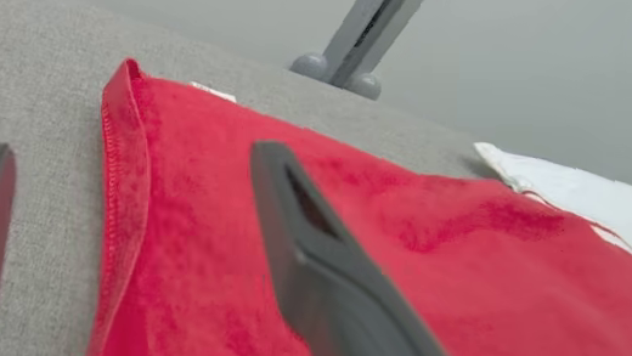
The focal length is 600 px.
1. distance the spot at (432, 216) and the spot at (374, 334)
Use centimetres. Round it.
About 23 cm apart.
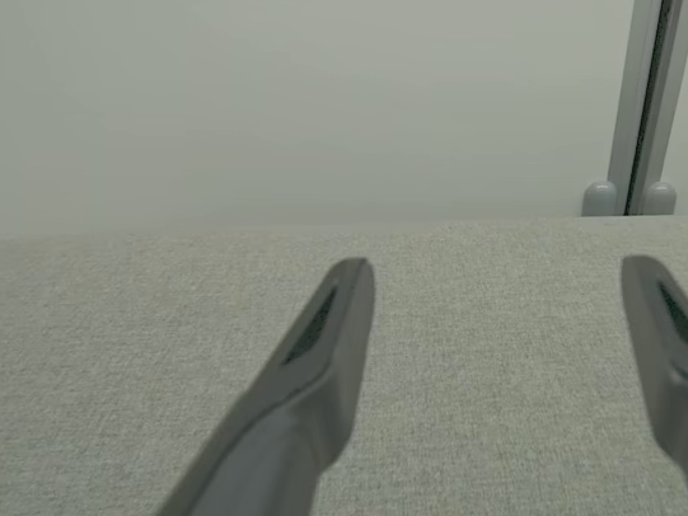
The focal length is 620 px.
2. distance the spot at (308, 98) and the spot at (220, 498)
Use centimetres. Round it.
About 66 cm apart.
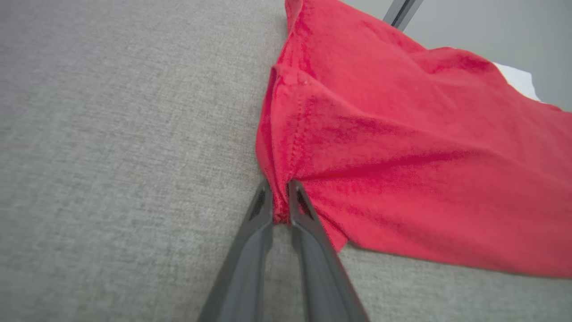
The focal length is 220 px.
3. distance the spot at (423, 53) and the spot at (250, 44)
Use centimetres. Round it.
About 19 cm apart.
